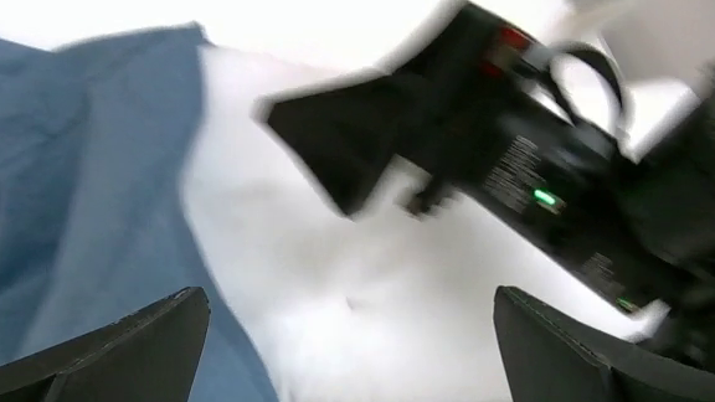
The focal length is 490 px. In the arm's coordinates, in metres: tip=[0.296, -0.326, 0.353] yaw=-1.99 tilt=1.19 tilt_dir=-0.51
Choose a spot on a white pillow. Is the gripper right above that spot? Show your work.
White pillow: pixel (366, 314)
Spot straight below the gripper: (282, 359)
Offset right in the picture ≈ 0.064 m
Offset up in the picture ≈ 0.033 m
Picture right, in the arm's axes = (cos(yaw), sin(yaw)) = (cos(-1.99), sin(-1.99)) = (-0.407, -0.913)
Picture up, in the arm's axes = (-sin(yaw), cos(yaw)) = (0.913, -0.407)
Move = offset right * picture right + offset up * picture up = 0.064 * (-0.407, -0.913) + 0.033 * (0.913, -0.407) = (0.004, -0.072) m
Goal = tip + move = (0.296, -0.326) + (0.004, -0.072) = (0.300, -0.398) m
Length of the move = sqrt(0.004^2 + (-0.072)^2) = 0.072 m
Lined up (within 0.02 m)? 0.072 >= 0.02, so no
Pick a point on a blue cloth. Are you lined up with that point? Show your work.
Blue cloth: pixel (129, 113)
Spot straight below the gripper: (282, 359)
Offset right in the picture ≈ -0.126 m
Offset up in the picture ≈ 0.165 m
Picture right, in the arm's axes = (cos(yaw), sin(yaw)) = (cos(-1.99), sin(-1.99)) = (-0.407, -0.913)
Picture up, in the arm's axes = (-sin(yaw), cos(yaw)) = (0.913, -0.407)
Move = offset right * picture right + offset up * picture up = -0.126 * (-0.407, -0.913) + 0.165 * (0.913, -0.407) = (0.202, 0.048) m
Goal = tip + move = (0.296, -0.326) + (0.202, 0.048) = (0.498, -0.278) m
Length of the move = sqrt(0.202^2 + 0.048^2) = 0.208 m
Lined up (within 0.02 m)? 0.208 >= 0.02, so no
